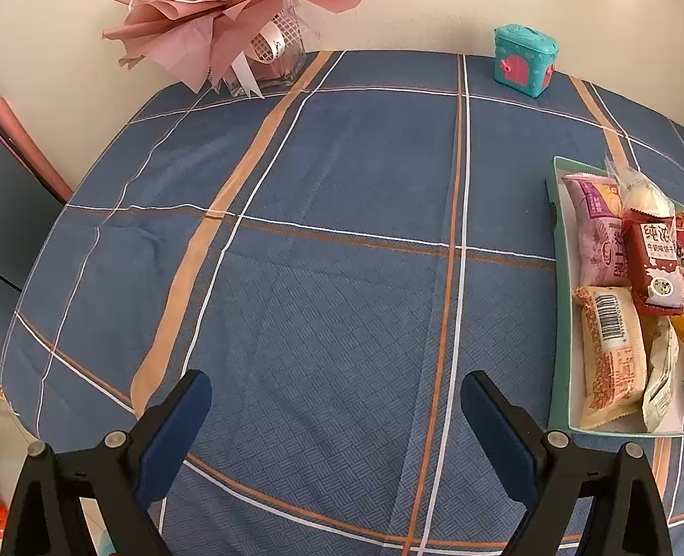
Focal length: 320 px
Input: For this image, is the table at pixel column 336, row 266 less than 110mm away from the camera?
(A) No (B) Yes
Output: A
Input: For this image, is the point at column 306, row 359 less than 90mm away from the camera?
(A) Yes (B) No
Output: B
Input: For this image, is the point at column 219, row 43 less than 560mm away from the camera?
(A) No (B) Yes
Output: B
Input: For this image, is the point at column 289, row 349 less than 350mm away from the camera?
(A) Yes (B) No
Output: A
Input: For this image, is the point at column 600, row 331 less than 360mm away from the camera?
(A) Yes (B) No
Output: A
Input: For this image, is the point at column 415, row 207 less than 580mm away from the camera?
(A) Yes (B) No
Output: A
